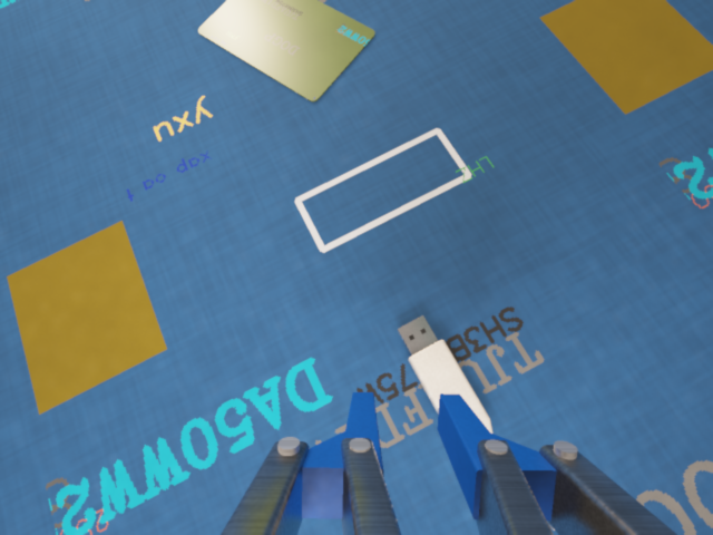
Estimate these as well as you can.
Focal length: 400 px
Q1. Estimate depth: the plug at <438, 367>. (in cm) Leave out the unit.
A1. 15.2

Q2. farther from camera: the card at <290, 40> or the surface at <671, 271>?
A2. card at <290, 40>

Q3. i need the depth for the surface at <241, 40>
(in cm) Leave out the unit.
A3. 21.6

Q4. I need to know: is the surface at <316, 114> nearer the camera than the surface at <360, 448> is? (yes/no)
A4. No

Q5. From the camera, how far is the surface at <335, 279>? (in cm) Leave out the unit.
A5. 17.4

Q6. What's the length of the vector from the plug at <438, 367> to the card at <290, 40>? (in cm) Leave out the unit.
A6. 18.5

